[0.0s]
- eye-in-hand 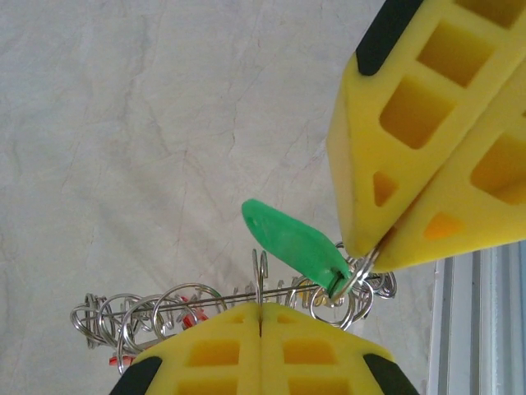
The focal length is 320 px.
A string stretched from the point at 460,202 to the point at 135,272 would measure twenty-nine centimetres.
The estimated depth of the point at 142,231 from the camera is thirty-one centimetres.
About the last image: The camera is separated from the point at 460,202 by six centimetres.
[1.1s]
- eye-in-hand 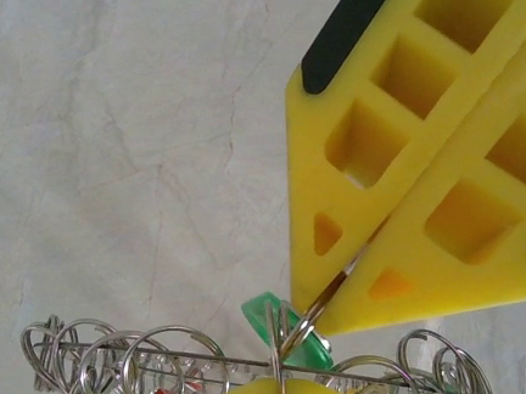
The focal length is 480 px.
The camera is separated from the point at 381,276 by seven centimetres.
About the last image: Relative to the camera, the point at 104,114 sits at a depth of thirty-six centimetres.
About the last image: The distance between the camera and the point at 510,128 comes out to seven centimetres.
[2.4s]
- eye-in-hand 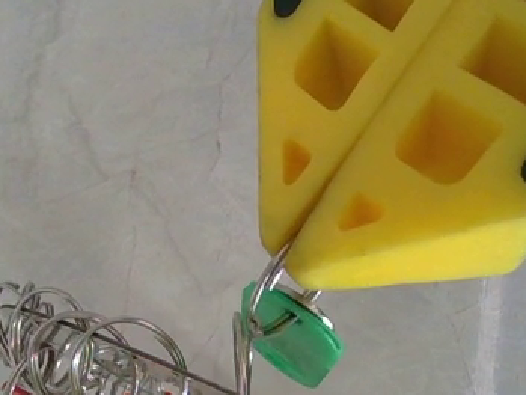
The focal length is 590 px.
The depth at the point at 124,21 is forty centimetres.
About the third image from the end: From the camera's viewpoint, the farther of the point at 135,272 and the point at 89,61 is the point at 89,61.
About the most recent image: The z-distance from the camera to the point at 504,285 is thirty-three centimetres.
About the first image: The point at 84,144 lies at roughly thirty-four centimetres from the camera.
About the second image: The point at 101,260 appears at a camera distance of thirty-two centimetres.
